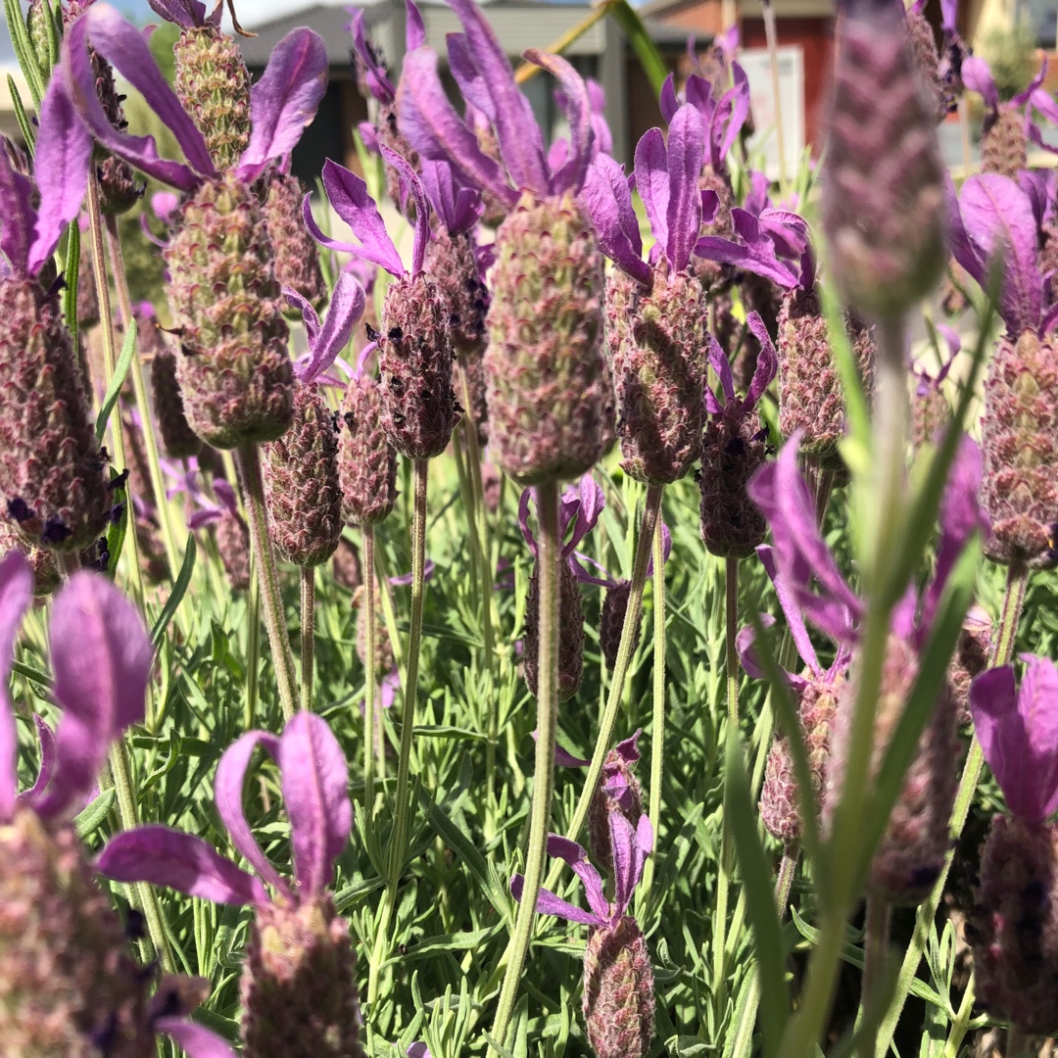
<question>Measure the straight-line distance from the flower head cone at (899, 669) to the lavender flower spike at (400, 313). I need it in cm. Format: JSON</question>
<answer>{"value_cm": 11}</answer>
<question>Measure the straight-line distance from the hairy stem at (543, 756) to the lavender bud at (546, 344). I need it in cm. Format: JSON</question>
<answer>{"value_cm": 5}</answer>
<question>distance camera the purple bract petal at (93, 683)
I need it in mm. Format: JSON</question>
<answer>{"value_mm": 146}</answer>
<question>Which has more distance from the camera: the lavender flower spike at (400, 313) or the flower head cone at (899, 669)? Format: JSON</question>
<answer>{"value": "lavender flower spike"}</answer>
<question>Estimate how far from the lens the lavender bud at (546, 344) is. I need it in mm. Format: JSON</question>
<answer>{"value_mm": 180}</answer>
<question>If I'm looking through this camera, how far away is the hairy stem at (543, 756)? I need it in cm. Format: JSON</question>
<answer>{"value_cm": 19}</answer>
